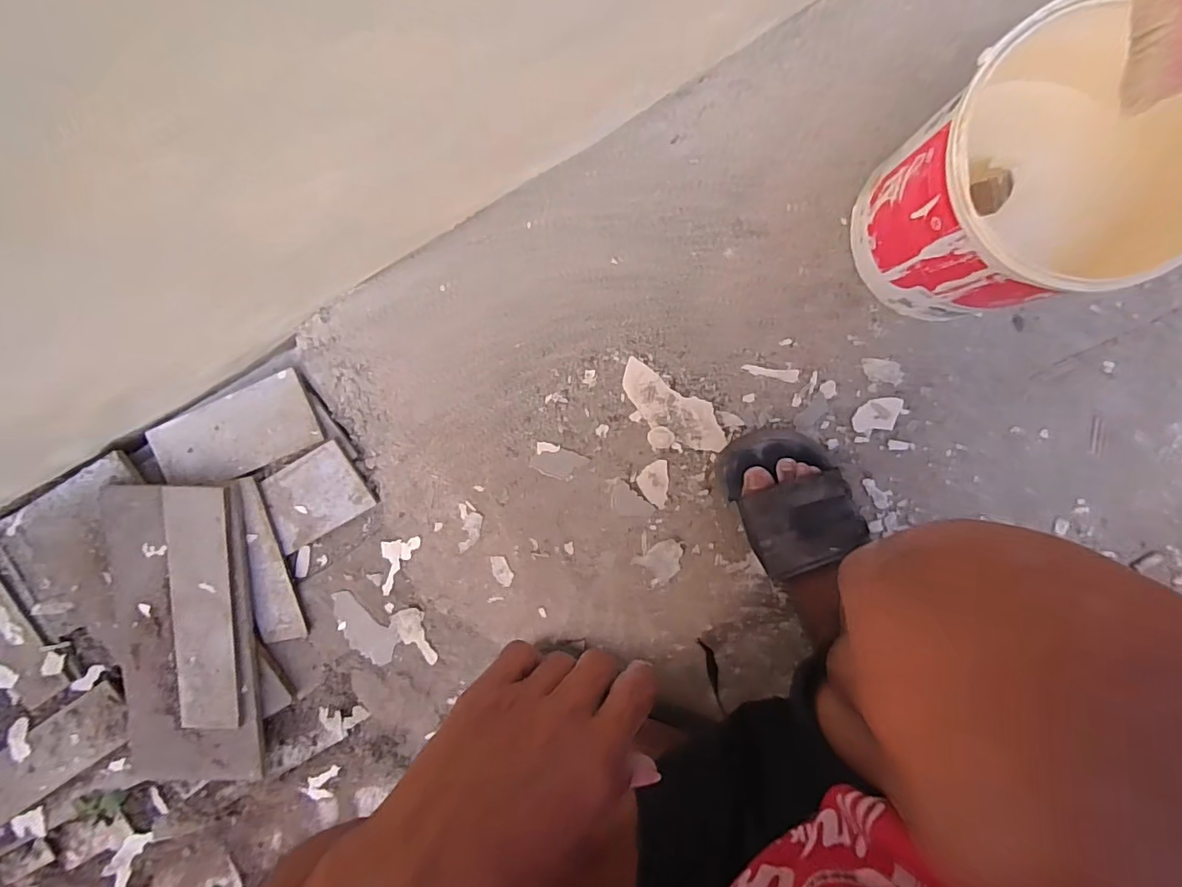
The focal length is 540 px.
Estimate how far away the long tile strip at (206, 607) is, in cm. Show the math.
Edge pixels: (194, 486), (209, 729)
Actual size ≈ 26.9 cm
Size in the image = √((209 − 194)² + (729 − 486)²) = 243 px
Depth = focal length × actual size ÷ size in the image = 540 × 26.9 ÷ 243 = 59.8 cm
